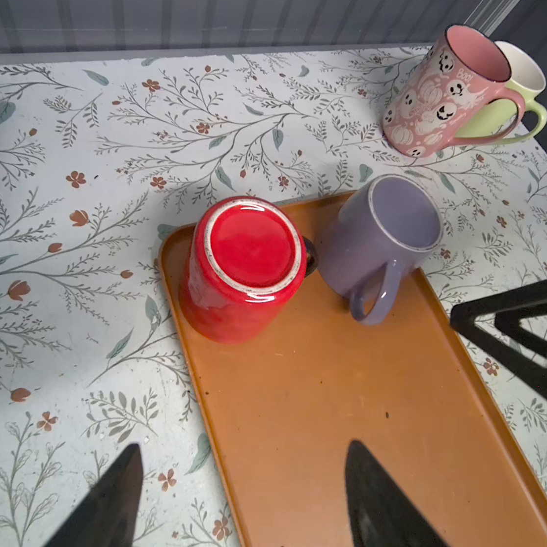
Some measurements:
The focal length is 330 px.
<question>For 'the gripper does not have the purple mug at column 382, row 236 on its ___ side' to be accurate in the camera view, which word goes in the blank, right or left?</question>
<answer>left</answer>
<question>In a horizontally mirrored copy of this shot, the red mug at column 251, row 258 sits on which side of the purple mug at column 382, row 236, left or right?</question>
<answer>right</answer>
